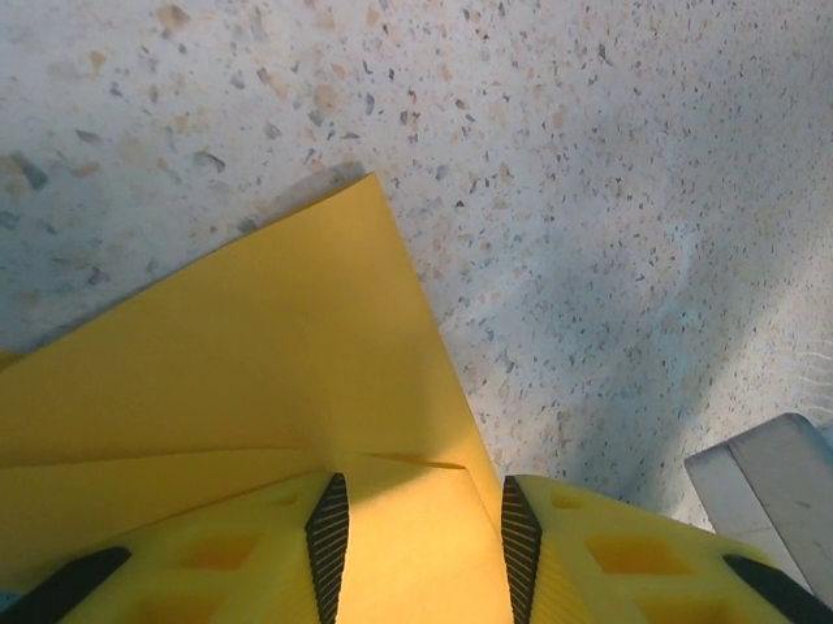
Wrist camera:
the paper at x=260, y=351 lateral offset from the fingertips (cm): 2.6 to the left
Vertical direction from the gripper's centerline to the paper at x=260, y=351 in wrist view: up
